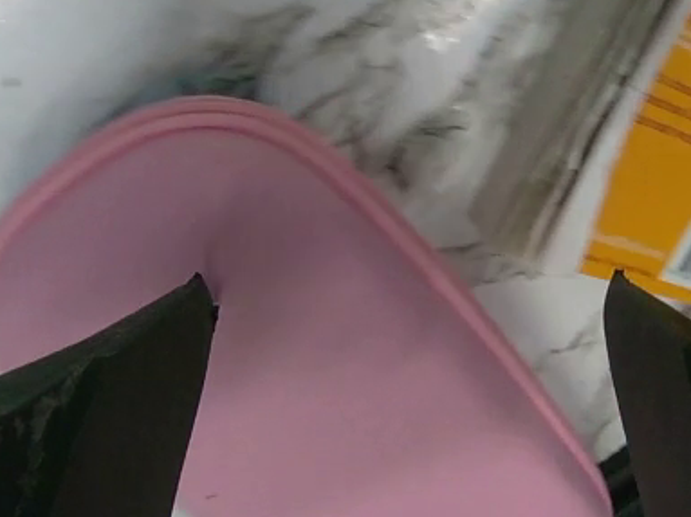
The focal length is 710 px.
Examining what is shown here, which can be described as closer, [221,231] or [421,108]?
[221,231]

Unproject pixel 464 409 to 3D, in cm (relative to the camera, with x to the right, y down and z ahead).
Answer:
(3.3, 4.1, 19.5)

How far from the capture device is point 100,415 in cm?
10.7

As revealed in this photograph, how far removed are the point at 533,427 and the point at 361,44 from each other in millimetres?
119

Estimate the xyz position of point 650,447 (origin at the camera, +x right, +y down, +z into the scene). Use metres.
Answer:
(0.052, 0.033, 0.118)

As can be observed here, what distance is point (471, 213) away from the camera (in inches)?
8.44

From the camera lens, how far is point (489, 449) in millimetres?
203

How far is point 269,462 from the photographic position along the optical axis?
0.19 m

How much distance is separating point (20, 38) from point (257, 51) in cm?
5.5

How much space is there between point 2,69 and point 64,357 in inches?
3.94

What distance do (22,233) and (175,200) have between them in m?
0.04

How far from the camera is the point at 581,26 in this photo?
0.19 m

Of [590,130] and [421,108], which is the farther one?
[421,108]

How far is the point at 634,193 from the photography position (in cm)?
19.7

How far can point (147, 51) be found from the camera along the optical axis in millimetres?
181

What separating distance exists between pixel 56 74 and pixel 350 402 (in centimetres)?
11.0

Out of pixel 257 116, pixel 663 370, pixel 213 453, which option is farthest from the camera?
pixel 213 453

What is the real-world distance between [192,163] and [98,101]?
0.153ft

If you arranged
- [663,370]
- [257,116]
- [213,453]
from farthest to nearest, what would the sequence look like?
[213,453]
[257,116]
[663,370]

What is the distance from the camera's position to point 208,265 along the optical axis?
163 mm

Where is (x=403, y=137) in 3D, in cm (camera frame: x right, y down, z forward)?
(1.7, -3.4, 20.0)

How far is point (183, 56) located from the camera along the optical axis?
7.20 inches
